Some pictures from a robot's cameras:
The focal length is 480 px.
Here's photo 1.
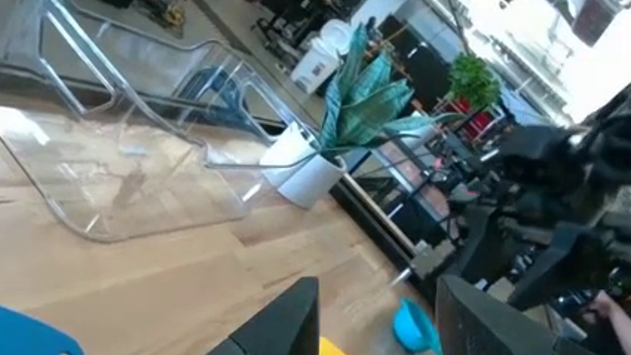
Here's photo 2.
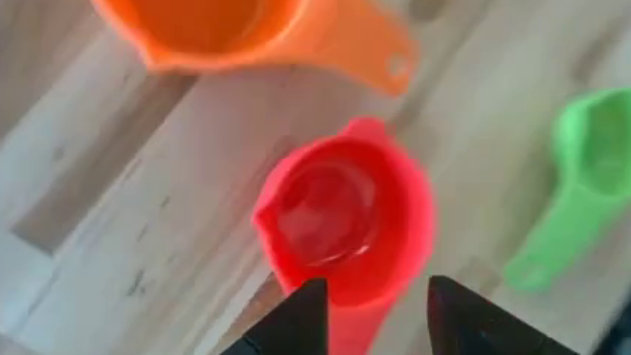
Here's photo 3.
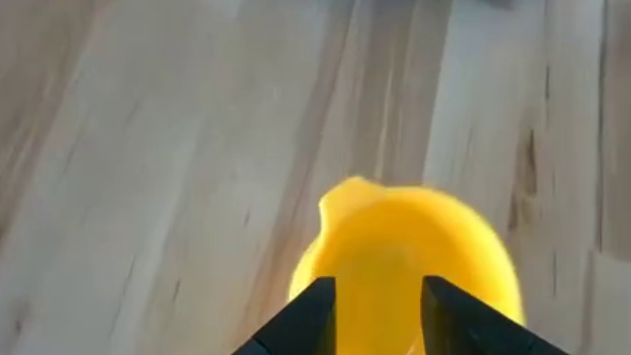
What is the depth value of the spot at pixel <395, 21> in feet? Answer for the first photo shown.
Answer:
approx. 13.7 ft
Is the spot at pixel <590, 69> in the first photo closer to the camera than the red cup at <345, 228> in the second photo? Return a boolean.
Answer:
false
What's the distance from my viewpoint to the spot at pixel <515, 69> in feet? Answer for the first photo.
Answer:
approx. 12.8 ft
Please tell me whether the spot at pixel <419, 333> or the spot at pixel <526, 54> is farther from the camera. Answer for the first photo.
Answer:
the spot at pixel <526, 54>
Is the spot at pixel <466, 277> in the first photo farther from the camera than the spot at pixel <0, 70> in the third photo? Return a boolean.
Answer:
true
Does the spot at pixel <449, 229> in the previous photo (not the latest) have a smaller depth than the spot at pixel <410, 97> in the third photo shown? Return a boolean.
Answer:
false
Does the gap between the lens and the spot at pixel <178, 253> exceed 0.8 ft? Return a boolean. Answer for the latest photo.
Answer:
false
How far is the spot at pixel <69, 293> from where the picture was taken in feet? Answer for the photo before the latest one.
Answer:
approx. 0.7 ft
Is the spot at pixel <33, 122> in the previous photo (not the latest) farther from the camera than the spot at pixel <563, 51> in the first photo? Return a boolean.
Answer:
false
